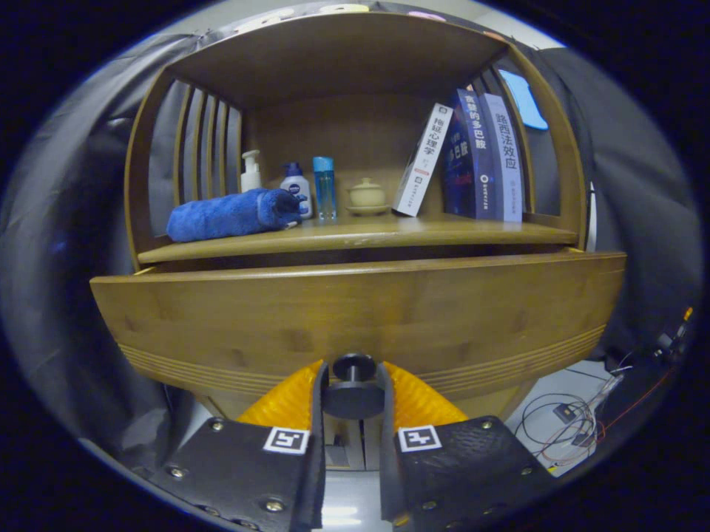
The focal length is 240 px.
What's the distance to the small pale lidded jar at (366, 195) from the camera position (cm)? 42.3
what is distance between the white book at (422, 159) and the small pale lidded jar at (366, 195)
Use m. 0.127
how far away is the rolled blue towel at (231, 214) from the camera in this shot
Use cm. 25.3
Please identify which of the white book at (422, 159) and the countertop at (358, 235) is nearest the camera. countertop
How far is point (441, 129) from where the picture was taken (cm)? 32.6
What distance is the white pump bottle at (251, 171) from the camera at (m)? 0.434
